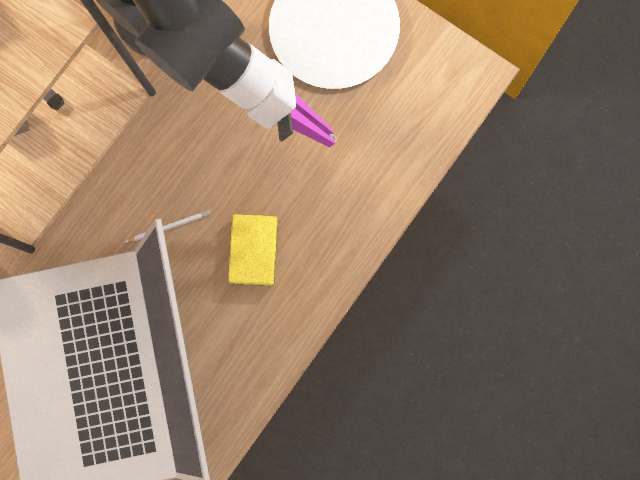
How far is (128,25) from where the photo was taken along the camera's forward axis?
1.349m

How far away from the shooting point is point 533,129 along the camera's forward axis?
2.070m

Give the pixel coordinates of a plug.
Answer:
[54,100]

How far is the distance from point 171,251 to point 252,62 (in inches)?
15.83

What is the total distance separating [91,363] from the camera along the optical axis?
4.567 feet

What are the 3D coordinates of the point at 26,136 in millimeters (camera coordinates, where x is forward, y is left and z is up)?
(1444, 464, 164)

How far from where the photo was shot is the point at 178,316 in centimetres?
119.8

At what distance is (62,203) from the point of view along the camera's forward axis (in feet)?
4.683

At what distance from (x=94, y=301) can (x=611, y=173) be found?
1.217m

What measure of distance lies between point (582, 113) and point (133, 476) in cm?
129.3

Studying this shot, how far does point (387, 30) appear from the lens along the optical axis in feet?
4.763

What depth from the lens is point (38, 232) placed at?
4.666 ft

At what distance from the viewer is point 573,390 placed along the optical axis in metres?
1.988

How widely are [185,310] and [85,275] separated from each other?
164 mm

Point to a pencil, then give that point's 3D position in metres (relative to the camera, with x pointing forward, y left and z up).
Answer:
[175,224], at (1.422, 0.225, 0.024)

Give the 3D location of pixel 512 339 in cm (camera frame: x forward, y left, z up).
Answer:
(200.7, -42.3, -21.9)

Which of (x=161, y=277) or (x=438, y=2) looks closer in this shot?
(x=161, y=277)

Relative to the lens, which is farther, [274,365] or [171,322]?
[274,365]
